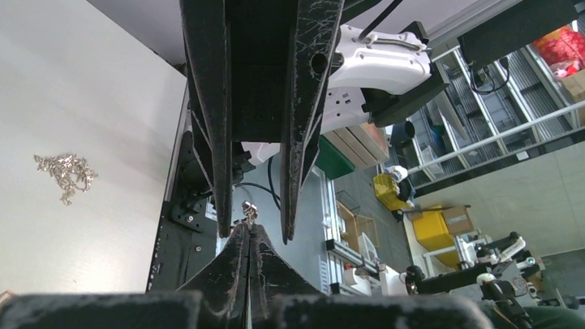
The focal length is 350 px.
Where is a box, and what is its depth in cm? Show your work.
Pixel: (455, 215)
Edge pixels: (453, 207), (462, 233)
Apparent size = √((462 − 453)² + (233 − 207)²) = 28 px
Real size ≈ 33.1 cm
Depth = focal length × real size ÷ apparent size = 350 × 33.1 ÷ 28 = 413.8 cm
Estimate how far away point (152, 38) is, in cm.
74.7
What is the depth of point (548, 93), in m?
3.60
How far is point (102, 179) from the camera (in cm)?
51.7
